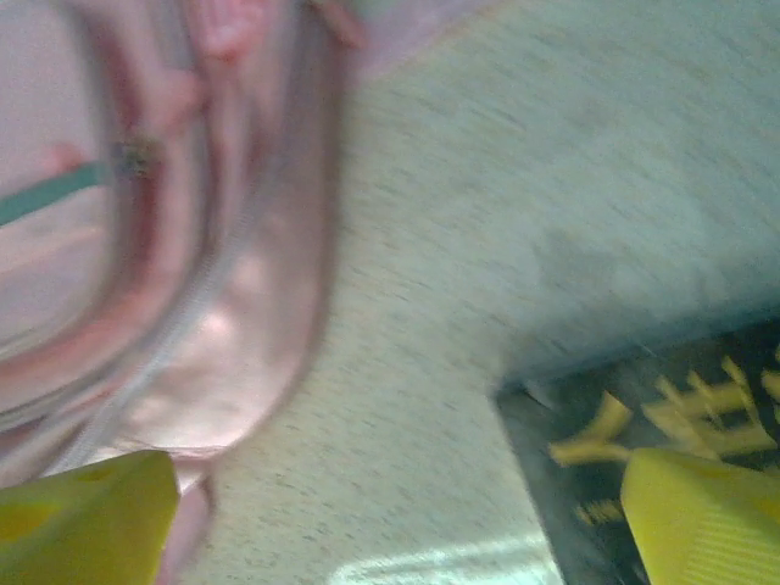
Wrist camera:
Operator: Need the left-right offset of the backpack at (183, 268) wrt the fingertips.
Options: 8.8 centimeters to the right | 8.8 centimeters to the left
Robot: 8.8 centimeters to the left
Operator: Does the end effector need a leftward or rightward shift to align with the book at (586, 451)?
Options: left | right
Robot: right
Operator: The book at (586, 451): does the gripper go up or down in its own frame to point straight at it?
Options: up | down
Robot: down
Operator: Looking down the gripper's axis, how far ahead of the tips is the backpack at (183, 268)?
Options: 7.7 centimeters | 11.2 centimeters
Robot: 11.2 centimeters
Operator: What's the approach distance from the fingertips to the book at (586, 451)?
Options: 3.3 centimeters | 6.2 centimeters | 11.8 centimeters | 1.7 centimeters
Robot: 6.2 centimeters
